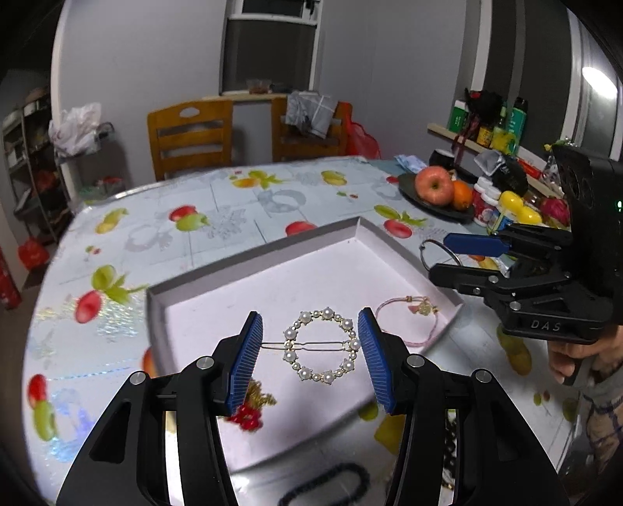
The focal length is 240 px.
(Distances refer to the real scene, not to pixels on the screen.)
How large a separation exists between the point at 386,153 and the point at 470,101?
0.602m

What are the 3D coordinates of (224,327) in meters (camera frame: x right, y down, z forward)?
(-0.088, 0.070, 0.223)

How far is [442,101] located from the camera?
807 mm

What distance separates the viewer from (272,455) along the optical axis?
13.8 cm

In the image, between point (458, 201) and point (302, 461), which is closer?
point (302, 461)

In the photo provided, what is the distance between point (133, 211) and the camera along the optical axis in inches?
14.49

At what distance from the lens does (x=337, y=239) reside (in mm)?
335

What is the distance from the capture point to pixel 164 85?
753 millimetres

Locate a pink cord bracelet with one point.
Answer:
[405,319]

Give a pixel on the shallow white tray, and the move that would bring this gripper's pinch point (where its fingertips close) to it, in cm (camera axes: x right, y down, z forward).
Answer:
(249, 252), offset (-7.1, -4.0, 13.6)

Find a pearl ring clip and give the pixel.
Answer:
(322, 346)

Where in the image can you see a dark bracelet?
(331, 483)

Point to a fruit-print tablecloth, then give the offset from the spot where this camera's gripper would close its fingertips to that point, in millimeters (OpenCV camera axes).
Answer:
(234,218), offset (-127, -99, 246)

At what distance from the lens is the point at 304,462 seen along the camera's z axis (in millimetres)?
136

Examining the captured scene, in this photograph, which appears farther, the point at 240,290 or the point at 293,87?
the point at 293,87

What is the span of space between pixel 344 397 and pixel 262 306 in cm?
12.6

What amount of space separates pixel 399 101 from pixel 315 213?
3.605 feet

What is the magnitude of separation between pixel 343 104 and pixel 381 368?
127.2 centimetres

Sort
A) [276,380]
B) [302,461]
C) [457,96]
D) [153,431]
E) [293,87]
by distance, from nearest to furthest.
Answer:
1. [153,431]
2. [302,461]
3. [276,380]
4. [457,96]
5. [293,87]

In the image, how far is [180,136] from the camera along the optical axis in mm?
886

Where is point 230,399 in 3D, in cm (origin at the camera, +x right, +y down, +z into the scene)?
(-2.6, 4.4, 6.2)

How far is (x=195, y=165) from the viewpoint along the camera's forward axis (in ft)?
3.254
